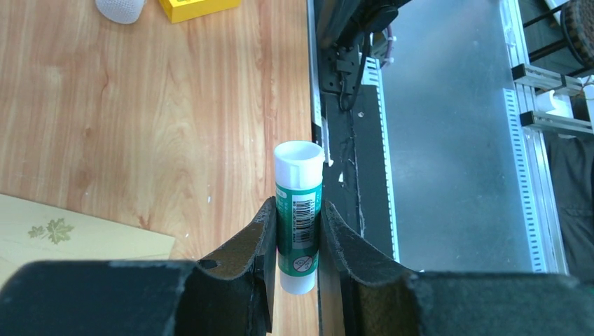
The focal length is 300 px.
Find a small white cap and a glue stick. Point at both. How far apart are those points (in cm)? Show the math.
Small white cap: at (298, 285), depth ≈ 14.2 cm
Glue stick: at (298, 154), depth ≈ 11.5 cm
Difference in the image plane ≈ 6.0 cm
Depth difference = 14.2 − 11.5 = 2.7 cm
Distance = √(difference in the image plane² + depth difference²) = √(6.0² + 2.7²) = 6.6 cm
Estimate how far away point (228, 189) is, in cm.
36.3
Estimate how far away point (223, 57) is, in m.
0.388
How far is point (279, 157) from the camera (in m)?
0.114
